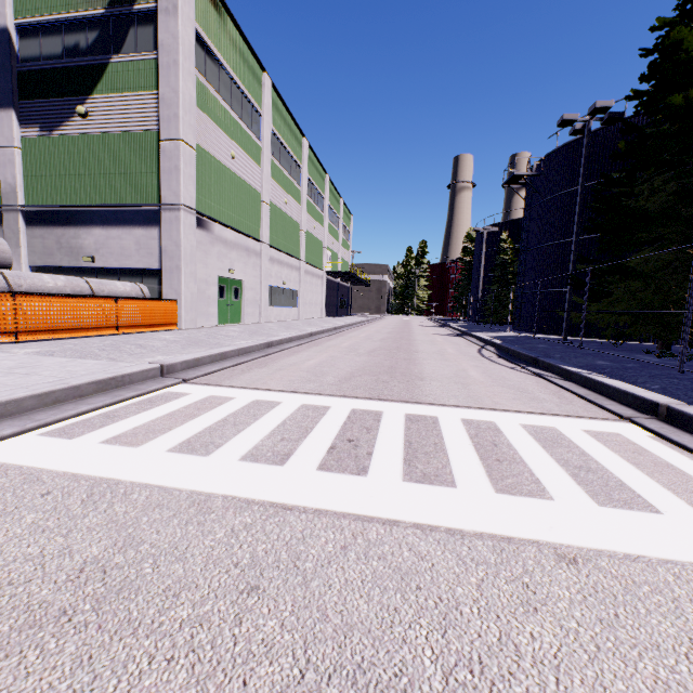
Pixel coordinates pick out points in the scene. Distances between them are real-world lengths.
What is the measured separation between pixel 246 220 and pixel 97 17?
9.52 metres

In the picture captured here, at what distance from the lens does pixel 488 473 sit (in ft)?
9.66

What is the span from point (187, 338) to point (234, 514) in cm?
1167

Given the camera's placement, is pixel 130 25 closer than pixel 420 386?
No

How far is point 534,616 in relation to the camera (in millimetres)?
1565

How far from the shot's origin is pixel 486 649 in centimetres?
140

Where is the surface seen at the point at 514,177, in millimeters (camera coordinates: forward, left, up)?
(24906, -12103, 12181)

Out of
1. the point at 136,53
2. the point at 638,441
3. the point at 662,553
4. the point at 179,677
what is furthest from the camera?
the point at 136,53

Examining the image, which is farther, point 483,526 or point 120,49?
point 120,49

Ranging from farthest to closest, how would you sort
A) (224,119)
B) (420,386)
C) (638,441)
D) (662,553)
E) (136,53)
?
1. (224,119)
2. (136,53)
3. (420,386)
4. (638,441)
5. (662,553)

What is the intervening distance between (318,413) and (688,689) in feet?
11.7

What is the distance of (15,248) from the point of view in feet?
51.5

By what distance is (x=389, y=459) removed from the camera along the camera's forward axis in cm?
314

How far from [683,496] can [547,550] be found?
1619 millimetres

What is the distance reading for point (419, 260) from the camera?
7775 cm

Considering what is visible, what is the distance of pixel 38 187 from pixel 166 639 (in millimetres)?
20786

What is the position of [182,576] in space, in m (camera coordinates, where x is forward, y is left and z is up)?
(1.71, 0.81, -1.13)

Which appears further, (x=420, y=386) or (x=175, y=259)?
(x=175, y=259)

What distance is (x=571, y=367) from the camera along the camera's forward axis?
289 inches

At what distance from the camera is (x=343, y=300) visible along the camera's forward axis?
5156 centimetres

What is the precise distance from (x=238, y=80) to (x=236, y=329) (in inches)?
521

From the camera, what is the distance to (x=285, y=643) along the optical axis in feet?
4.57

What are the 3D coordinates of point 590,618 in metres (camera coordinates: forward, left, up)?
(1.57, -1.10, -1.23)
